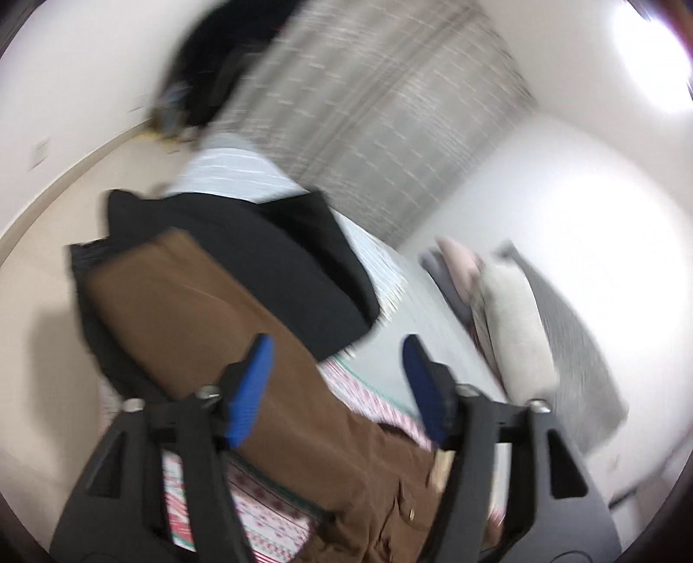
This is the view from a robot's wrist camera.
(1) Estimate the distance that separates the spot at column 480, row 472 and the spot at column 399, row 395. Report lengths in centimeters.
Solution: Just about 56.3 cm.
(2) Work out whether the spot at column 399, row 395 or the spot at column 429, row 156 is the more distant one.
Solution: The spot at column 429, row 156 is further away.
(3) Does the spot at column 522, row 136 or the spot at column 260, row 252 sit farther from the camera?
Solution: Looks like the spot at column 522, row 136.
